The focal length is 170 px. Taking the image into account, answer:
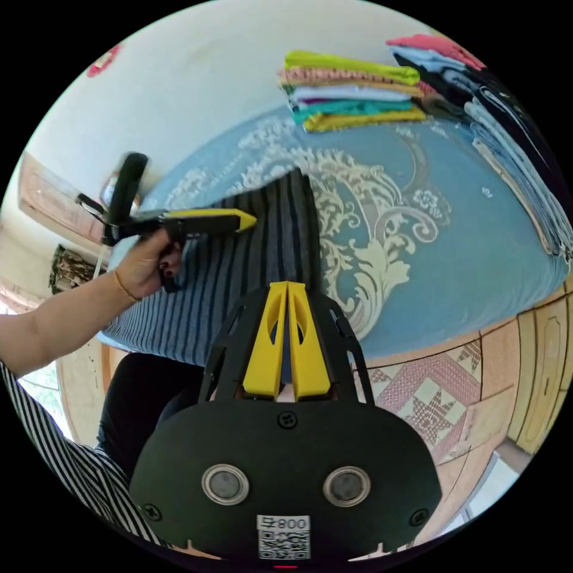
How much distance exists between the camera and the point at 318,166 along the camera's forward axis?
307mm

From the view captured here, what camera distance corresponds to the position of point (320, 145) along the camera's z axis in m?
0.332

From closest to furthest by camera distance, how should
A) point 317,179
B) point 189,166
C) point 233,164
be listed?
point 317,179, point 233,164, point 189,166

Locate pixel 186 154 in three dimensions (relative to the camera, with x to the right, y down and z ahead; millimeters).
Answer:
(-641, -849, 720)

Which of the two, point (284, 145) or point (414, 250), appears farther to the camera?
point (284, 145)

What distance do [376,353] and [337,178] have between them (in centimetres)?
31.6

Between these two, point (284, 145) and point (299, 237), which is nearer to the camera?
point (299, 237)

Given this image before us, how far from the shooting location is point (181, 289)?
0.305 meters

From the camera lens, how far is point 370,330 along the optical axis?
19.9 centimetres

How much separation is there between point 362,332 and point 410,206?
0.727 feet

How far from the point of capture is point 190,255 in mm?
316

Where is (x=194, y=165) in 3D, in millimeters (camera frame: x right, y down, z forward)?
(-465, -615, 604)

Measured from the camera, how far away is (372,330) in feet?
0.650

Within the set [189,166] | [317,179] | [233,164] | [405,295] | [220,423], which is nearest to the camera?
[220,423]

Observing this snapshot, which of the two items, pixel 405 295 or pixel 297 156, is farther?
pixel 297 156

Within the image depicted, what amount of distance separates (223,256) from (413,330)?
0.319 m

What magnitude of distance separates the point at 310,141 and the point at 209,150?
1.976 feet

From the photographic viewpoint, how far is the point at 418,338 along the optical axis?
0.606 feet

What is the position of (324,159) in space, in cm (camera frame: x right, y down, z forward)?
(8.1, -29.9, 30.9)

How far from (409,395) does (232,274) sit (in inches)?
37.63

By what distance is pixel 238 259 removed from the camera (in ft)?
0.866

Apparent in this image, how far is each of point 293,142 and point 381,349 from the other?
1.780ft

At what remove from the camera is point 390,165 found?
0.817 ft
